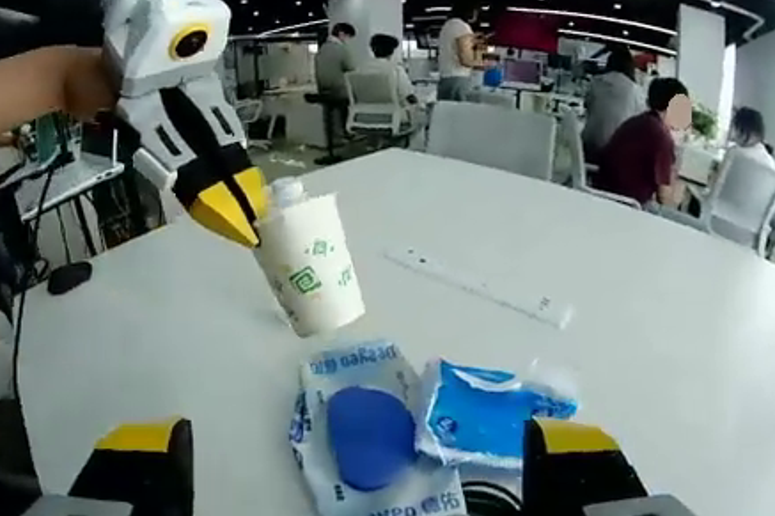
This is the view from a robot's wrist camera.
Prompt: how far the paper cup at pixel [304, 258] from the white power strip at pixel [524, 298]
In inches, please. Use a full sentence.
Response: The real-world distance between the paper cup at pixel [304, 258] and the white power strip at pixel [524, 298] is approximately 15.5 in.

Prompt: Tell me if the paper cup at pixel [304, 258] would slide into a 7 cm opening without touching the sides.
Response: yes

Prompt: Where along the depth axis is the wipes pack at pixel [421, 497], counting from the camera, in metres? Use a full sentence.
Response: The wipes pack at pixel [421, 497] lies at roughly 0.240 m from the camera.

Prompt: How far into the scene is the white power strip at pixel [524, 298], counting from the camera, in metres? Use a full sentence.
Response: The camera sees the white power strip at pixel [524, 298] at a depth of 0.497 m.

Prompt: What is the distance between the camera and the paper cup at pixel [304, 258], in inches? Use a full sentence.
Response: The distance from the camera to the paper cup at pixel [304, 258] is 9.1 in.

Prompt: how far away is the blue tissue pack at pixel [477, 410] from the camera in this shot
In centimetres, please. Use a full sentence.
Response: The blue tissue pack at pixel [477, 410] lies at roughly 28.2 cm from the camera.

